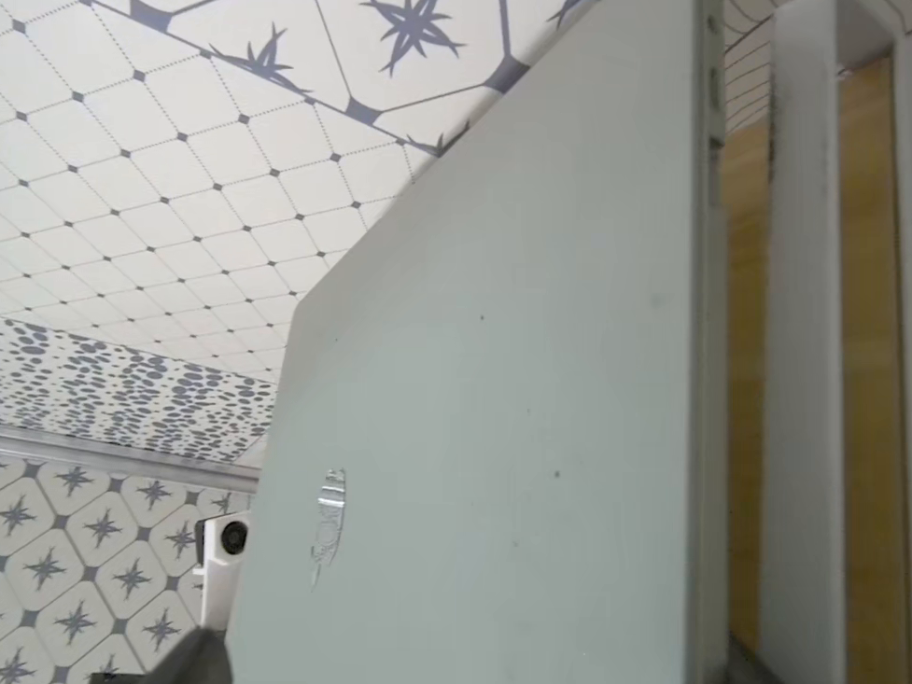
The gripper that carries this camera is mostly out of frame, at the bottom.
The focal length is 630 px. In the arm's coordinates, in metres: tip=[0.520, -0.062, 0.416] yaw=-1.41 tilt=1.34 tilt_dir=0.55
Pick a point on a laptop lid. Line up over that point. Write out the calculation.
Laptop lid: at (482, 482)
Where the gripper would land: (577, 677)
Error right in the picture ≈ -0.024 m
Error up in the picture ≈ 0.040 m
Picture right, in the arm's axes = (cos(yaw), sin(yaw)) = (cos(-1.41), sin(-1.41)) = (0.160, -0.987)
Picture up, in the arm's axes = (-sin(yaw), cos(yaw)) = (0.987, 0.160)
Move = error right × picture right + error up × picture up = -0.024 × (0.160, -0.987) + 0.040 × (0.987, 0.160) = (0.036, 0.030) m
Goal = tip + move = (0.520, -0.062) + (0.036, 0.030) = (0.556, -0.032) m
Distance to move = √(0.036² + 0.030²) = 0.047 m
Lined up before moving (within 0.02 m)? 0.047 ≥ 0.02, so no
